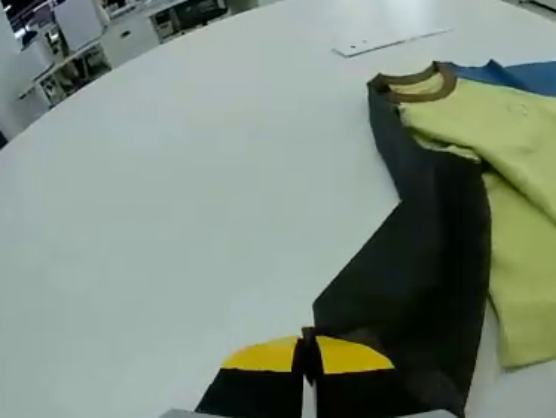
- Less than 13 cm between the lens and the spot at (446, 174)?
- No.
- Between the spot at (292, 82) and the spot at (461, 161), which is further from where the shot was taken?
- The spot at (292, 82).
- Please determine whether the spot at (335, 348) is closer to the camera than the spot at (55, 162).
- Yes.
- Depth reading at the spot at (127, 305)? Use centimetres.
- 26.4 cm.
